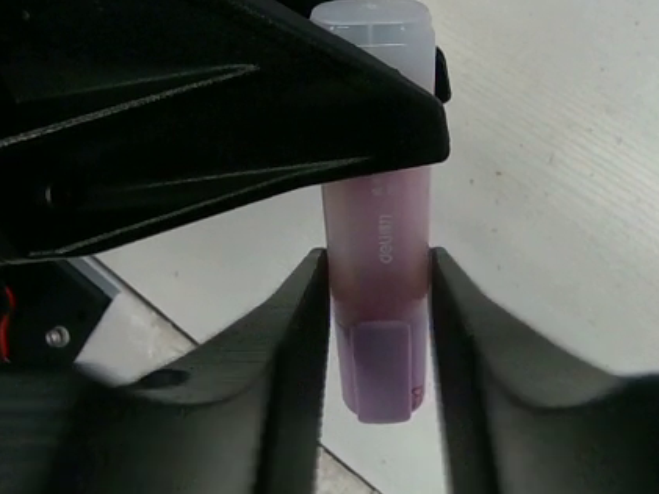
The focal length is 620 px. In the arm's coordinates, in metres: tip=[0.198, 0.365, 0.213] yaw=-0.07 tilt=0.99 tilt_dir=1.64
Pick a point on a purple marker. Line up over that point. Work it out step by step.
Purple marker: pixel (374, 214)
Spot straight below the gripper: (379, 252)
Offset right in the picture ≈ 0.004 m
Offset up in the picture ≈ 0.008 m
Picture right, in the arm's axes = (cos(yaw), sin(yaw)) = (cos(-0.07), sin(-0.07)) = (0.998, -0.070)
Picture up, in the arm's axes = (-sin(yaw), cos(yaw)) = (0.070, 0.998)
Move = offset right * picture right + offset up * picture up = 0.004 * (0.998, -0.070) + 0.008 * (0.070, 0.998) = (0.005, 0.008) m
Goal = tip + move = (0.198, 0.365) + (0.005, 0.008) = (0.203, 0.373) m
Distance to move = sqrt(0.005^2 + 0.008^2) = 0.009 m
Lined up before the move (within 0.02 m)? 0.009 < 0.02, so yes
